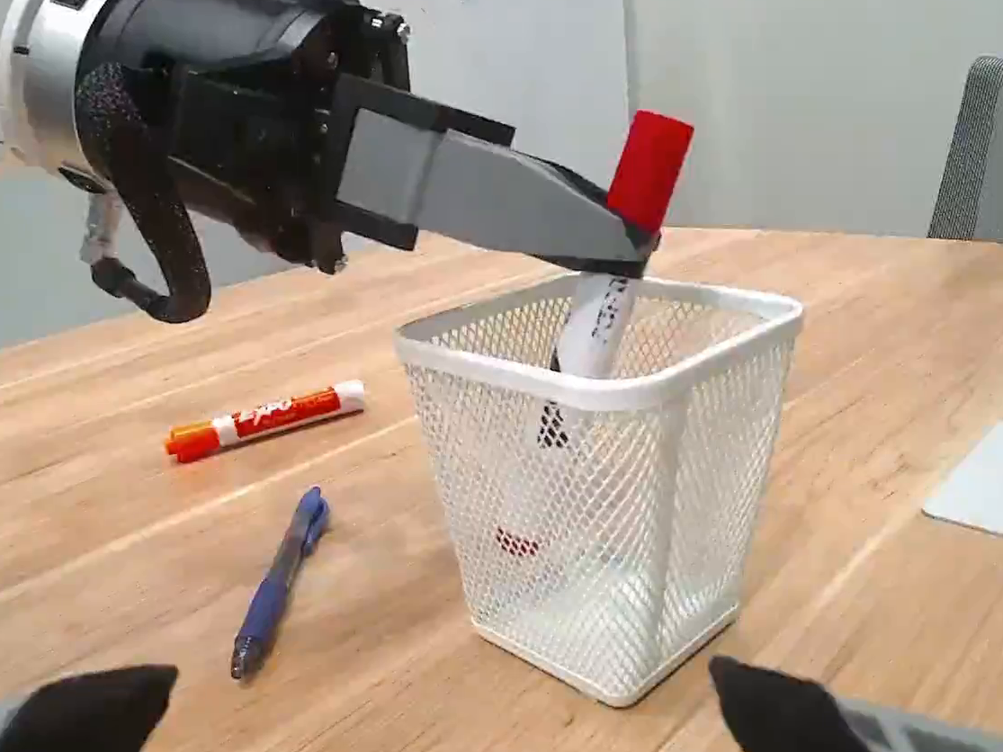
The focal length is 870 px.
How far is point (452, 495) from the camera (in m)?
0.277
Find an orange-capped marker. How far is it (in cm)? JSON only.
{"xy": [268, 419], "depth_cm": 50.2}
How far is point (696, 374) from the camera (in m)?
0.217
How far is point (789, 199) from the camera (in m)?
2.647
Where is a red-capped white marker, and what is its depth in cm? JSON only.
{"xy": [649, 175], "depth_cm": 23.0}
